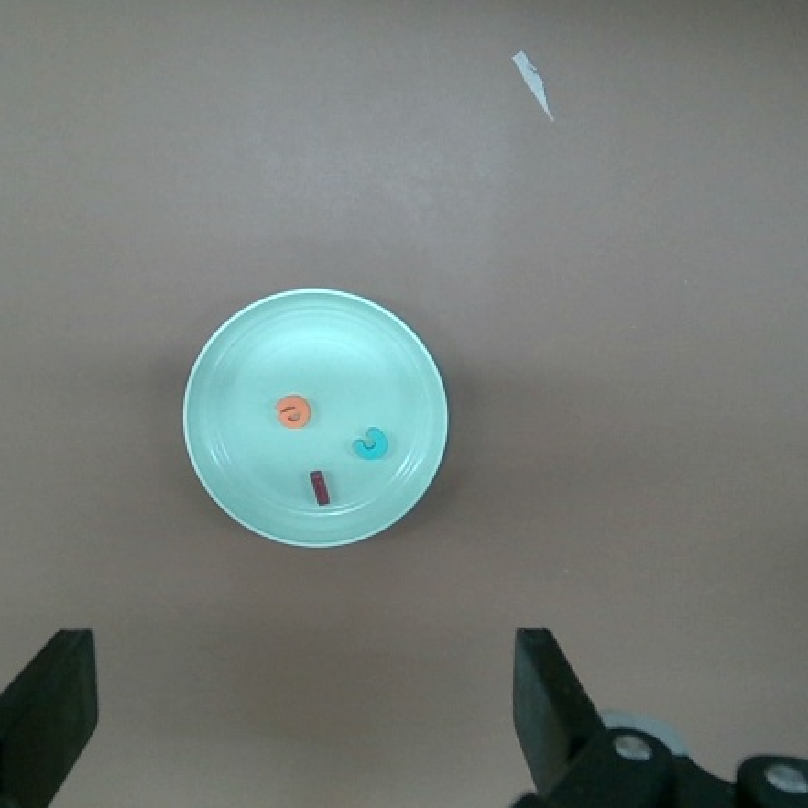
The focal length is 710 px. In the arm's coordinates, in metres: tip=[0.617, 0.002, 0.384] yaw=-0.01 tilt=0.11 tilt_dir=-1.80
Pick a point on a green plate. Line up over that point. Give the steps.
Green plate: at (328, 349)
Where the gripper would land: (350, 359)
Offset right in the image ≈ -0.016 m
Offset up in the image ≈ 0.008 m
Image right, in the arm's axes = (cos(yaw), sin(yaw)) = (cos(-0.01), sin(-0.01)) = (1.000, -0.010)
Image up, in the arm's axes = (-sin(yaw), cos(yaw)) = (0.010, 1.000)
Move = offset right · image right + offset up · image up = -0.016 · (1.000, -0.010) + 0.008 · (0.010, 1.000) = (-0.016, 0.008) m
Goal = tip + move = (0.617, 0.002) + (-0.016, 0.008) = (0.601, 0.010) m
Distance to move = √((-0.016)² + 0.008²) = 0.018 m
Lined up before moving (within 0.02 m)? 0.018 < 0.02, so yes
